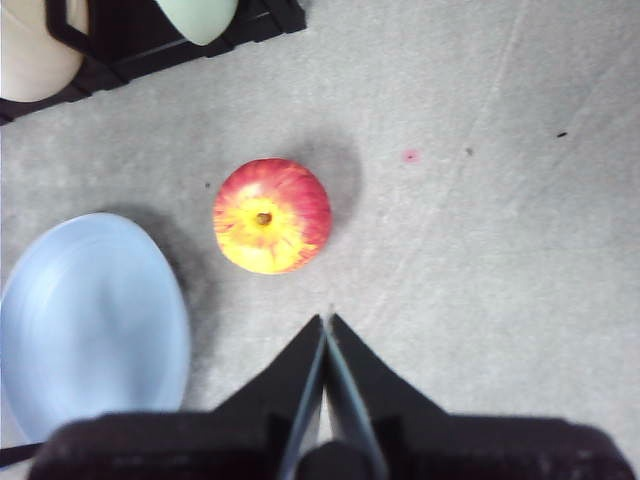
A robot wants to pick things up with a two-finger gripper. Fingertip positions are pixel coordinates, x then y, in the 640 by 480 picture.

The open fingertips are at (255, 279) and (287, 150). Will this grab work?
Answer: Yes

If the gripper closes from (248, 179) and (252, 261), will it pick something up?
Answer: No

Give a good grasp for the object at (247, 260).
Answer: [[267, 285], [294, 149]]

